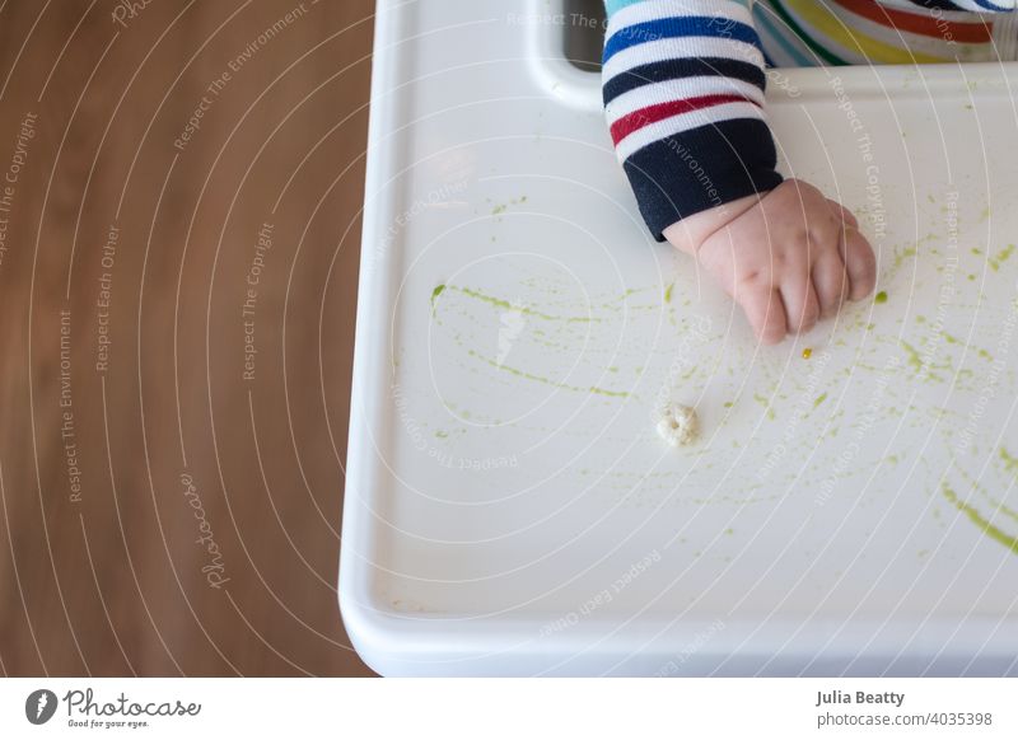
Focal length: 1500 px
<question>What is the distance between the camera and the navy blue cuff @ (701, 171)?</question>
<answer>Approximately 64cm.</answer>
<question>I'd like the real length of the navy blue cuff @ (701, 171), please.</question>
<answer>around 6cm</answer>
